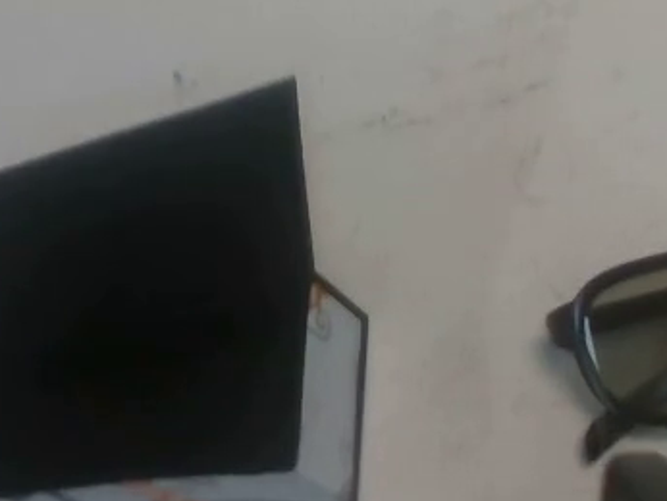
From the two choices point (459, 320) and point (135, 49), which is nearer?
point (459, 320)

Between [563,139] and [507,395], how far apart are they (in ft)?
0.309

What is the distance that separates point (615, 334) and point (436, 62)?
5.93 inches

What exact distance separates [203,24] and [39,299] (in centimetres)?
18.7

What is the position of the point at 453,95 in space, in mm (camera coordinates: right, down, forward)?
(44, -57, 445)

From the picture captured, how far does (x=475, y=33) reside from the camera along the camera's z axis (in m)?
0.454

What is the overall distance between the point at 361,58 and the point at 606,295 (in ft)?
0.577

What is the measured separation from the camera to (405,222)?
0.430 metres

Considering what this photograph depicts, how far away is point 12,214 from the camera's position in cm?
43.4

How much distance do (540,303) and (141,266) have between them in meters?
0.134

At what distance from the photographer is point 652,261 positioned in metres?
0.340

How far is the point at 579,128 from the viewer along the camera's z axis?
40.9cm

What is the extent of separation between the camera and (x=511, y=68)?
1.433 feet

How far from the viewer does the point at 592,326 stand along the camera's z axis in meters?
0.351

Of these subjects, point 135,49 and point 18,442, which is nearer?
point 18,442

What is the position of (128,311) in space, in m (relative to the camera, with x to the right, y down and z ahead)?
(-0.071, 0.021, 0.400)

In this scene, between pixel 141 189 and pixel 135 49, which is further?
pixel 135 49

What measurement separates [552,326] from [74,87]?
1.024ft

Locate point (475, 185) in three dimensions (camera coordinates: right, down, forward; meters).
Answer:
(0.050, -0.023, 0.421)

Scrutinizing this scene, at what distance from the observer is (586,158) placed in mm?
401

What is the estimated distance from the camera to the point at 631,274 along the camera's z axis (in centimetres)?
34.1
